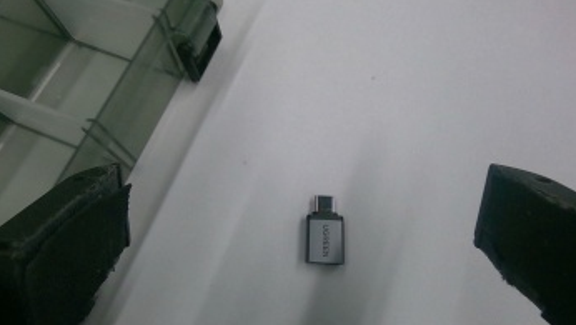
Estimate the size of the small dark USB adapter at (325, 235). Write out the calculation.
Actual size ≈ 2.6 cm
Endpoints: (325, 197), (325, 264)
Size in pixels = 264 − 197 = 67 px
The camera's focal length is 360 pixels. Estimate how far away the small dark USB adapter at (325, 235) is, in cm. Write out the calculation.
Depth = focal length × actual size ÷ size in pixels = 360 × 2.6 ÷ 67 = 14.0 cm
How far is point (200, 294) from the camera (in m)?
0.138
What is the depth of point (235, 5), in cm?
19.0
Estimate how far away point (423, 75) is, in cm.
17.2
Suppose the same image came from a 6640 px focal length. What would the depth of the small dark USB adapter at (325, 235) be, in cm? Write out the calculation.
Depth = focal length × actual size ÷ size in pixels = 6640 × 2.6 ÷ 67 = 257.7 cm
